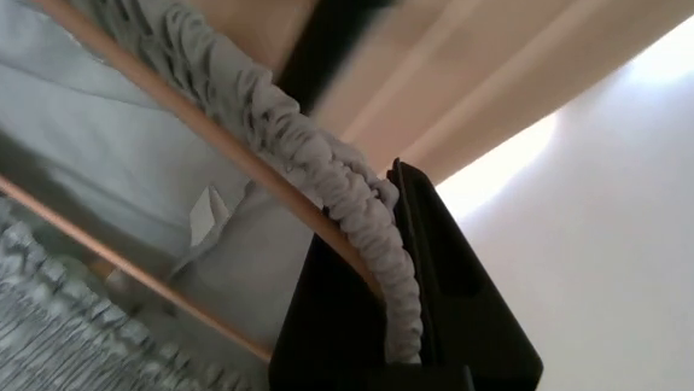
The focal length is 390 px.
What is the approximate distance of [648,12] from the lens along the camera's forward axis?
0.64 meters

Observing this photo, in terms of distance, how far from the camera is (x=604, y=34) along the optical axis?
0.68 m

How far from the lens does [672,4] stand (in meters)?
0.63

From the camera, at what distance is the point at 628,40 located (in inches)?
27.25

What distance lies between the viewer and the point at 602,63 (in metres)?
0.74
